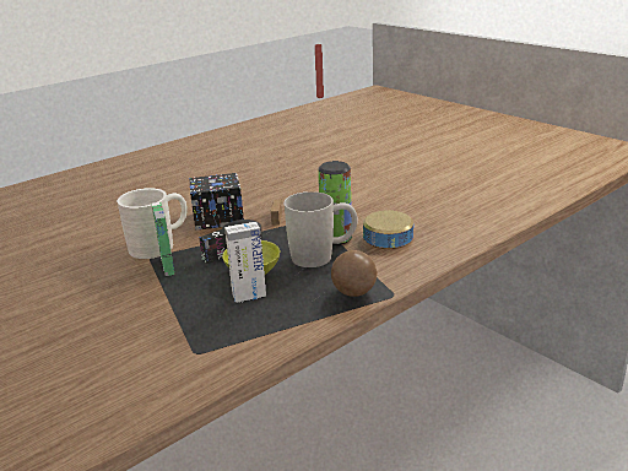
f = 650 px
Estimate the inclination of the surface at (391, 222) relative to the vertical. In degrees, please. 90°
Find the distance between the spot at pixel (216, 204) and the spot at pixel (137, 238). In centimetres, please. 15.9 centimetres
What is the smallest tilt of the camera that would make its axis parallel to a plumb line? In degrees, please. 63°
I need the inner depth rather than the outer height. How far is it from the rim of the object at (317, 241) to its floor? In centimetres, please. 9.2 centimetres
